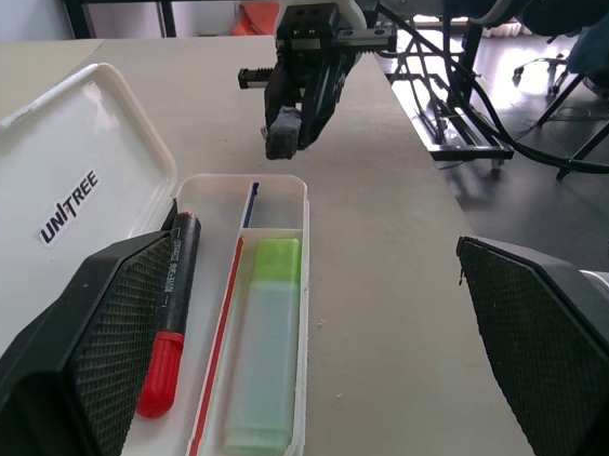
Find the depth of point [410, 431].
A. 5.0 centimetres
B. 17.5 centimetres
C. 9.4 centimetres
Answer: B.
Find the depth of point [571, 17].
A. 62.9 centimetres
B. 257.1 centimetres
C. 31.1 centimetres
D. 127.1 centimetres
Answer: C.
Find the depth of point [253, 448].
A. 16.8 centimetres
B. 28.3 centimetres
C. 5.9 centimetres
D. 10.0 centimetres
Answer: A.
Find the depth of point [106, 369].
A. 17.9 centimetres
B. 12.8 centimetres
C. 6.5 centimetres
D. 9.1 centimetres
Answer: C.
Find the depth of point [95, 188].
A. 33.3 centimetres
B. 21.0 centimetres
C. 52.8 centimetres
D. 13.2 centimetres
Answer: B.
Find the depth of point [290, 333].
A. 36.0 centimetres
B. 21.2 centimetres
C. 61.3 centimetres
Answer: B.
